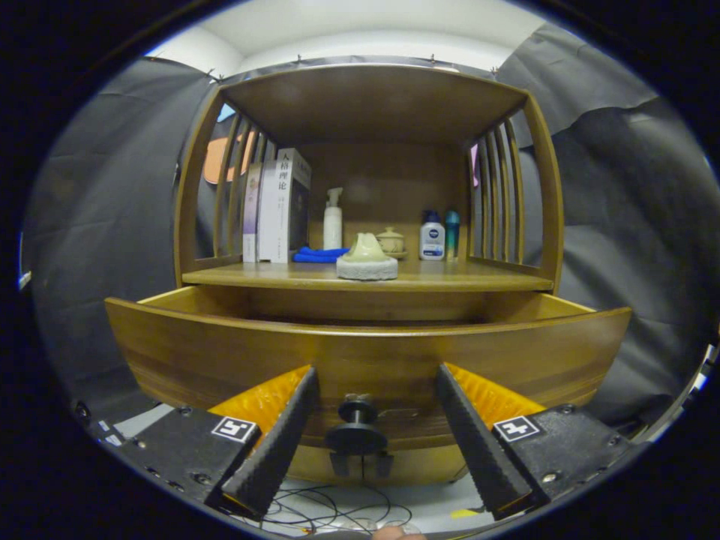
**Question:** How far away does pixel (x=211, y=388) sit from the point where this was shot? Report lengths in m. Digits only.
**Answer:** 0.146

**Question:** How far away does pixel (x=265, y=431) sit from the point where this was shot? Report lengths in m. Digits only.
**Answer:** 0.069

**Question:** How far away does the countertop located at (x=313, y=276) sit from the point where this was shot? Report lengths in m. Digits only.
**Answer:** 0.294

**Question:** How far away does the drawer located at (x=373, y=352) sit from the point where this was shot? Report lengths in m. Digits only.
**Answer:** 0.136

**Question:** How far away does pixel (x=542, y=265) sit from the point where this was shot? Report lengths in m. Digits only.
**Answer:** 0.283

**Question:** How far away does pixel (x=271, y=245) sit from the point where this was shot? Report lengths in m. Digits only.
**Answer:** 0.457

